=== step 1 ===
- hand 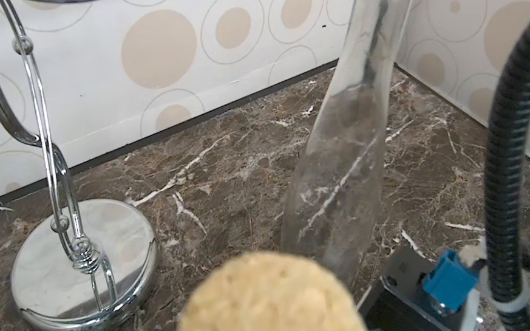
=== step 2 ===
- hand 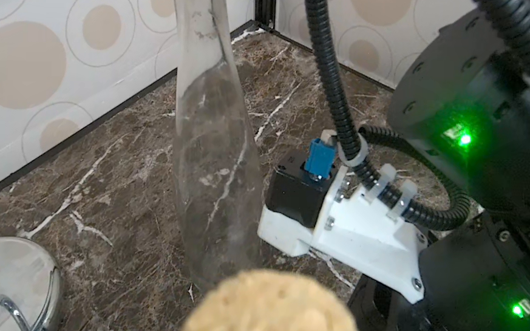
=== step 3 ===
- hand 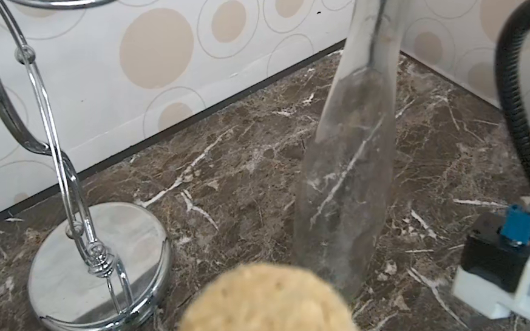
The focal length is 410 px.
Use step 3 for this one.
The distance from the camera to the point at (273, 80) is 64 centimeters.
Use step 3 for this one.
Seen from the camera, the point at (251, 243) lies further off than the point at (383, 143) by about 18 centimeters.
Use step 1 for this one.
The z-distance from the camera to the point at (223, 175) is 52 centimeters.
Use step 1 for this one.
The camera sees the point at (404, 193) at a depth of 52 centimeters.
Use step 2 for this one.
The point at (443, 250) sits 21 centimeters from the camera.
